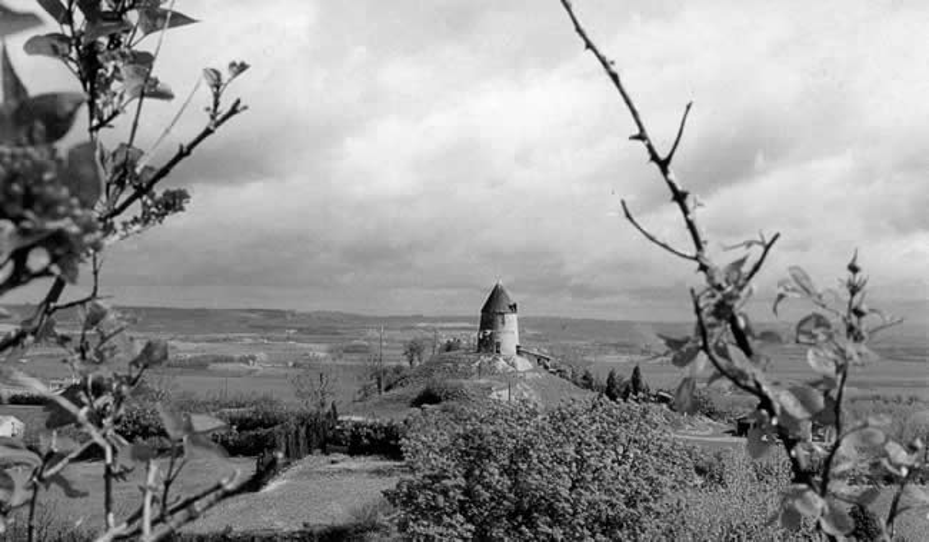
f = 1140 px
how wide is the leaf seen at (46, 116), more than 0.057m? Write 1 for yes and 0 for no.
0
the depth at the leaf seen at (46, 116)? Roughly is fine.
I'd estimate 1.05m.
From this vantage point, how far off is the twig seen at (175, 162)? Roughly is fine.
The camera is 1.09m from the twig seen at (175, 162).
